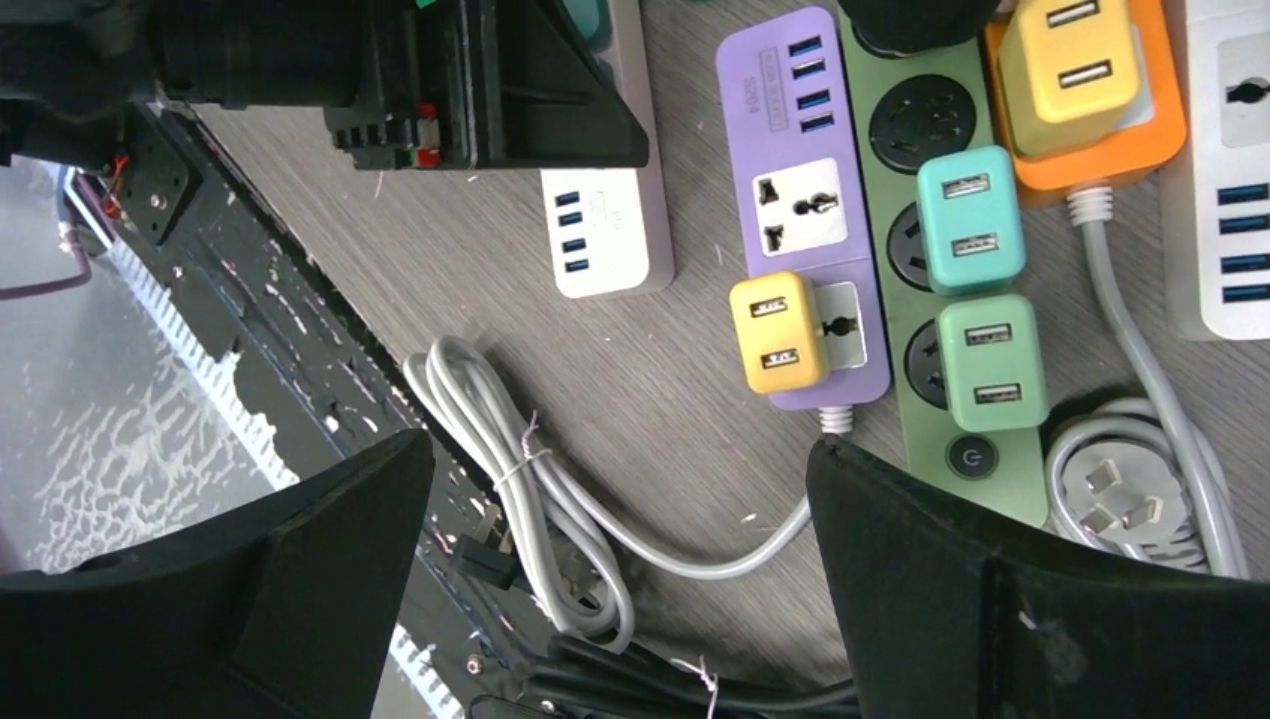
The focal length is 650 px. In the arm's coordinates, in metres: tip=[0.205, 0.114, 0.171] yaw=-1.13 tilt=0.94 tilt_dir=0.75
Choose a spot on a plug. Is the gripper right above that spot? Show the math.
Plug: at (968, 195)
Where the gripper would land: (758, 407)
Offset right in the picture: about 0.080 m
Offset up in the picture: about 0.069 m
Picture right, in the arm's axes = (cos(yaw), sin(yaw)) = (cos(-1.13), sin(-1.13)) = (0.427, -0.904)
Picture up, in the arm's axes = (-sin(yaw), cos(yaw)) = (0.904, 0.427)
Move = offset right * picture right + offset up * picture up = 0.080 * (0.427, -0.904) + 0.069 * (0.904, 0.427) = (0.097, -0.043) m
Goal = tip + move = (0.205, 0.114) + (0.097, -0.043) = (0.302, 0.071) m
Length of the move = sqrt(0.097^2 + (-0.043)^2) = 0.106 m
Lined up (within 0.02 m)? 0.106 >= 0.02, so no
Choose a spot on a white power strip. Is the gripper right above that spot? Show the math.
White power strip: at (1215, 183)
Where the gripper would land: (758, 407)
Offset right in the picture: about 0.154 m
Offset up in the picture: about 0.076 m
Picture right, in the arm's axes = (cos(yaw), sin(yaw)) = (cos(-1.13), sin(-1.13)) = (0.427, -0.904)
Picture up, in the arm's axes = (-sin(yaw), cos(yaw)) = (0.904, 0.427)
Move = offset right * picture right + offset up * picture up = 0.154 * (0.427, -0.904) + 0.076 * (0.904, 0.427) = (0.134, -0.107) m
Goal = tip + move = (0.205, 0.114) + (0.134, -0.107) = (0.339, 0.007) m
Length of the move = sqrt(0.134^2 + (-0.107)^2) = 0.171 m
Lined up (within 0.02 m)? 0.171 >= 0.02, so no
